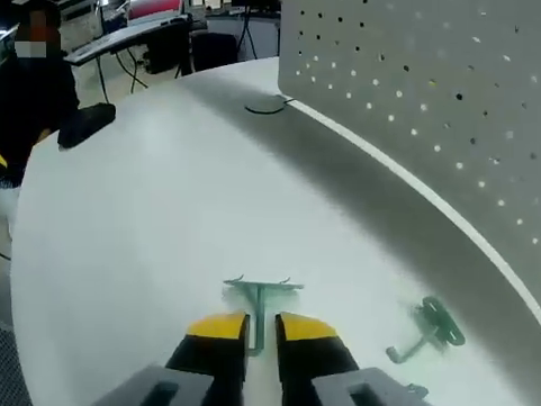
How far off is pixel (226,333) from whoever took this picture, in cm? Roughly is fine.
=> 8 centimetres
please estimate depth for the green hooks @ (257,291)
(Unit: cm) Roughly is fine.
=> 14 centimetres
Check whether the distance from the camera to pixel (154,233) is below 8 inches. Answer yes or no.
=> Yes
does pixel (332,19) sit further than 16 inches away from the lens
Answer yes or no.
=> No
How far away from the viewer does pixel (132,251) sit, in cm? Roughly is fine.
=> 15 centimetres
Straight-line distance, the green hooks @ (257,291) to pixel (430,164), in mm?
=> 182 millimetres
